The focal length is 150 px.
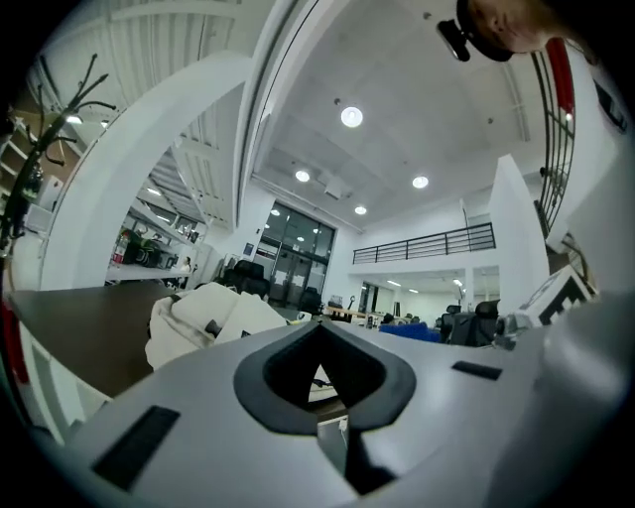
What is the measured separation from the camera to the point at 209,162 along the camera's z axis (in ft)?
7.107

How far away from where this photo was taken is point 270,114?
311.9 centimetres

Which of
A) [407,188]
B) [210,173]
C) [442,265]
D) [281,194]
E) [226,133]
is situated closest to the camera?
[226,133]

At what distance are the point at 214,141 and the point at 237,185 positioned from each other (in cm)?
107.9

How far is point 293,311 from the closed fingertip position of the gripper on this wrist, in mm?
6162

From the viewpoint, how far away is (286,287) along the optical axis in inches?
237.56

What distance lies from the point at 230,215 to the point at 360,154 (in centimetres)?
463.5

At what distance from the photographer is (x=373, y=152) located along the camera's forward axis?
14.151 feet

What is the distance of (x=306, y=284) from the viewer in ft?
21.229

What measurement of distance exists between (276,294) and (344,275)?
3.232 meters

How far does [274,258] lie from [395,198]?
566.4 centimetres

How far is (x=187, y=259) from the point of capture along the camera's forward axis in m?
3.571

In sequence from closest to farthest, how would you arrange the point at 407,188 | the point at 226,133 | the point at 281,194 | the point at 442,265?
the point at 226,133
the point at 442,265
the point at 407,188
the point at 281,194

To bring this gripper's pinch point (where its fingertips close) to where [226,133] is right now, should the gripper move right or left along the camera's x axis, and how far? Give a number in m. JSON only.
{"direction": "left", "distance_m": 1.107}

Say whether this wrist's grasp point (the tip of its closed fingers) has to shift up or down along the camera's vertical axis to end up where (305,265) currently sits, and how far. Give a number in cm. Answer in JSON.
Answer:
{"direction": "down", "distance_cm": 67.9}

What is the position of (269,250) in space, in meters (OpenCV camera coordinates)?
(-2.021, 0.060, 5.973)

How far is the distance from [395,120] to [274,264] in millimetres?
6506

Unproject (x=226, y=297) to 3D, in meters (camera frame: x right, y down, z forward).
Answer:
(-0.266, 0.140, 0.382)

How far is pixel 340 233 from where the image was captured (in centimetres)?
728.4

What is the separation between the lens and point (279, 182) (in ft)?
19.792

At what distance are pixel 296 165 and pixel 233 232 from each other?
368.7cm

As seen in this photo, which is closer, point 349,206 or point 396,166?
point 396,166

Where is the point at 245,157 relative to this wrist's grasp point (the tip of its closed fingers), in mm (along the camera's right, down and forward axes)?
(-1162, -1514, 1897)

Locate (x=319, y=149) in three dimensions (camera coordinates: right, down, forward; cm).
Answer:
(6.1, -360.5, 478.3)

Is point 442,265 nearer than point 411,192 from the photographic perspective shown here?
Yes

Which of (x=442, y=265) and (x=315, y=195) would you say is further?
(x=315, y=195)

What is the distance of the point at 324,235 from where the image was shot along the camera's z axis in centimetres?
731.0
